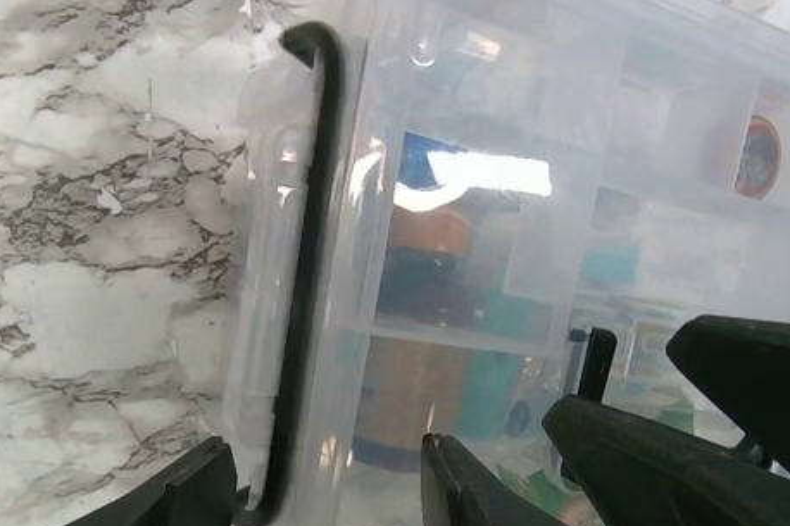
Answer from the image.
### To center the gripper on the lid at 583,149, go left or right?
Right, that's it.

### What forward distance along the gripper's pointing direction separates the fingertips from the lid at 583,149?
Estimated 0.055 metres.

